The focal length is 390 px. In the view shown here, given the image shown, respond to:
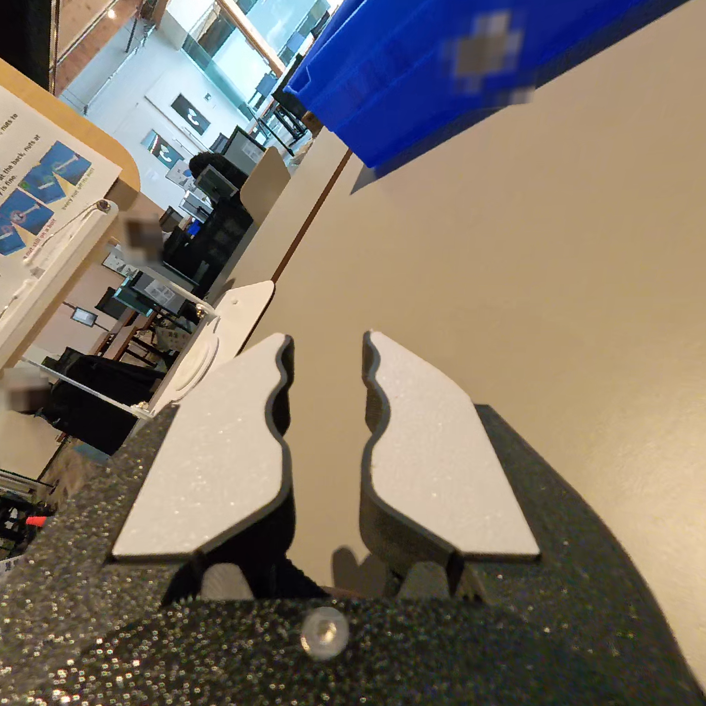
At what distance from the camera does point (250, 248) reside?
21.65 inches

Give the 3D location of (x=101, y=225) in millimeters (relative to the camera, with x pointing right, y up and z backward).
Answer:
(-256, 127, -381)

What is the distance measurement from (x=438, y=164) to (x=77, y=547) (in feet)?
1.047

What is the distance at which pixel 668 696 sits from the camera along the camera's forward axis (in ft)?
0.161

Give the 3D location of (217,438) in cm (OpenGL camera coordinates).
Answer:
(-3.0, -1.9, -8.2)

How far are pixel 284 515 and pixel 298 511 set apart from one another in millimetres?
137

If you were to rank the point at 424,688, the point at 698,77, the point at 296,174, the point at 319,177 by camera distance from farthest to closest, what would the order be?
the point at 296,174
the point at 319,177
the point at 698,77
the point at 424,688

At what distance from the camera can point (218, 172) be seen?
3.350 meters

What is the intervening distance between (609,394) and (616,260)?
5.9 centimetres

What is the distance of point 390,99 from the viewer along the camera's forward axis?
0.321 meters

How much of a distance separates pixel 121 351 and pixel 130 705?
13.387ft

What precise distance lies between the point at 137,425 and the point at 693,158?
20.33 inches

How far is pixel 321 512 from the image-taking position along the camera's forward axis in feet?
0.606

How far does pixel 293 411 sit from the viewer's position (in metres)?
0.249

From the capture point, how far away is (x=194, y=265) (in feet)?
8.313

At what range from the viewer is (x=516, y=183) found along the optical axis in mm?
228

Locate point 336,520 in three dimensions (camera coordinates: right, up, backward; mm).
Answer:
(-9, -79, -176)

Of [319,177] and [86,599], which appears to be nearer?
[86,599]

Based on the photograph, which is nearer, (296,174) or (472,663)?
(472,663)

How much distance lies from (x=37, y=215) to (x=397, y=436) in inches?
17.77

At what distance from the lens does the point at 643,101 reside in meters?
0.199

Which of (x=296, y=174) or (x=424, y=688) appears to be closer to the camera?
(x=424, y=688)

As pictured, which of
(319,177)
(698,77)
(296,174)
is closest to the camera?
(698,77)
